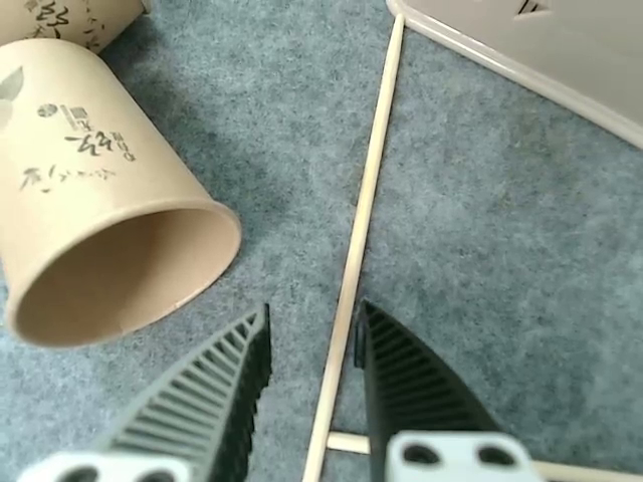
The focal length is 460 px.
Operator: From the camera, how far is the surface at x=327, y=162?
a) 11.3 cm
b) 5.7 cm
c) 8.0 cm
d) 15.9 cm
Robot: d) 15.9 cm
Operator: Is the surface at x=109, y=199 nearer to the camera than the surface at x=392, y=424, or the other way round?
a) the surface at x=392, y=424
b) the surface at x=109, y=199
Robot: a) the surface at x=392, y=424
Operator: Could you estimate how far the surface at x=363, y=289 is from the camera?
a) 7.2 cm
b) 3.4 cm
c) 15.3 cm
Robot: c) 15.3 cm
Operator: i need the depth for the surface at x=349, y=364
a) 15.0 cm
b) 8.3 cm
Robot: a) 15.0 cm
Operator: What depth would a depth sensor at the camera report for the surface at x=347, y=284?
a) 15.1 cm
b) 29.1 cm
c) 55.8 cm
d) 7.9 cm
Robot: a) 15.1 cm
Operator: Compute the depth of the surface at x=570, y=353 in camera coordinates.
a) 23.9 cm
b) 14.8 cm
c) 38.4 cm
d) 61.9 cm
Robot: b) 14.8 cm
